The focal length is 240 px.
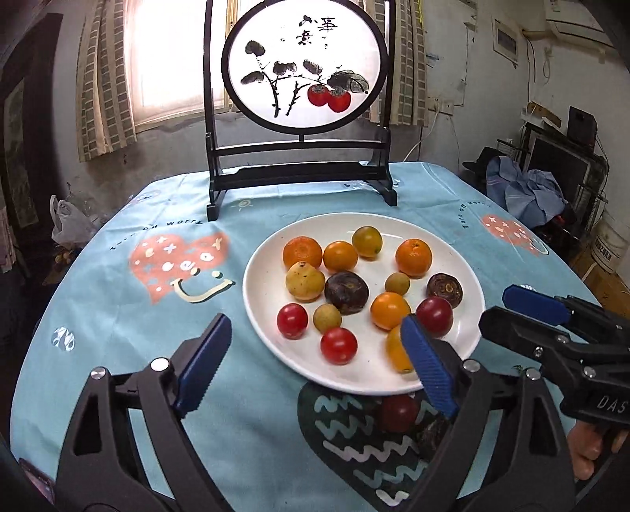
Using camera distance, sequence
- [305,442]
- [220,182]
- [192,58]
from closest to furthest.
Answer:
[305,442] < [220,182] < [192,58]

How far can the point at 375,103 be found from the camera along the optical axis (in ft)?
2.535

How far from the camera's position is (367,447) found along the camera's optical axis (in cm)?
13.0

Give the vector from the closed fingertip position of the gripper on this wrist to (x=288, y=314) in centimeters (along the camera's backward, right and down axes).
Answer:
(-6.8, -2.2, 2.0)

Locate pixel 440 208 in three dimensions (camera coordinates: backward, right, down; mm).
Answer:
(-430, 248, -82)

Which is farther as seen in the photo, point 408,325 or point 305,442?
point 305,442

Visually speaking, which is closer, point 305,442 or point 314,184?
point 305,442

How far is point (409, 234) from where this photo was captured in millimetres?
321

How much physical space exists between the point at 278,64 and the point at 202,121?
71.7 centimetres

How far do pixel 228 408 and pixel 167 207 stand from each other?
1.378 ft

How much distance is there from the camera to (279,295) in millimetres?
250

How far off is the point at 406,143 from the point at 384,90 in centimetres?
75.2

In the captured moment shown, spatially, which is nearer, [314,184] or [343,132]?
[314,184]

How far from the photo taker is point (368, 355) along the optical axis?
0.194m

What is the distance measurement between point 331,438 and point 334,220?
0.882 ft

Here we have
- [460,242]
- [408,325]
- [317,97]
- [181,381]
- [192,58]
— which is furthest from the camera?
[192,58]

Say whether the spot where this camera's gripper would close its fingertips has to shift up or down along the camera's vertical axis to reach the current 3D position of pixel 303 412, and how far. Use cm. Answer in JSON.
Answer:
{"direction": "down", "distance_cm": 8.9}

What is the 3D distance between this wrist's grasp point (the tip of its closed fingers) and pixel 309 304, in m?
0.113

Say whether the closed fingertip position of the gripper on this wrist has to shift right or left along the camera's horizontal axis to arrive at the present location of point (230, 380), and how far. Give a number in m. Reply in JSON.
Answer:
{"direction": "left", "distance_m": 0.071}

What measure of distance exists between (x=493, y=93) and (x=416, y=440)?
1.649 meters

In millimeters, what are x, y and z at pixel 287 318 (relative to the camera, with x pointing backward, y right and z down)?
(-197, -23, 58)

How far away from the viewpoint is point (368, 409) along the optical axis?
0.525ft

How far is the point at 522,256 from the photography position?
300 mm

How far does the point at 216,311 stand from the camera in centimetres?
23.0

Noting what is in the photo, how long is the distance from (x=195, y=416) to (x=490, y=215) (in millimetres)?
569

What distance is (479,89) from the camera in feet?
2.954

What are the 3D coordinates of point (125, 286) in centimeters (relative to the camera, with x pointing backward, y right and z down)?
(-23.8, -24.4, 4.7)
